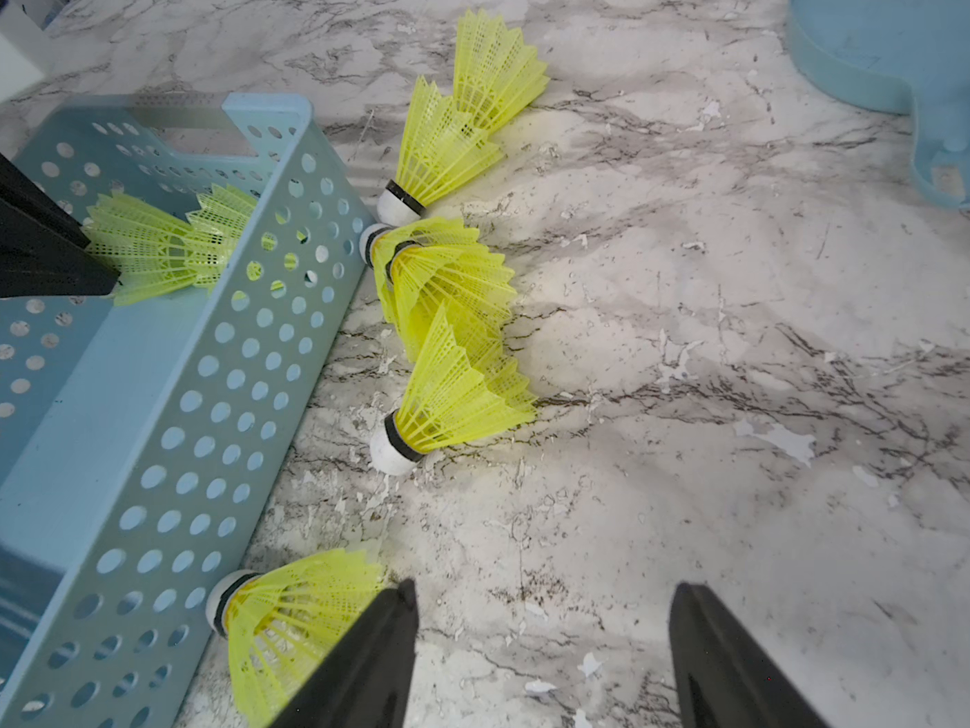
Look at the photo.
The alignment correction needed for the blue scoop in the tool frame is 22 cm to the right and 12 cm up.
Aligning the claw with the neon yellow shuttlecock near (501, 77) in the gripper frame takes 2 cm to the left and 10 cm up.
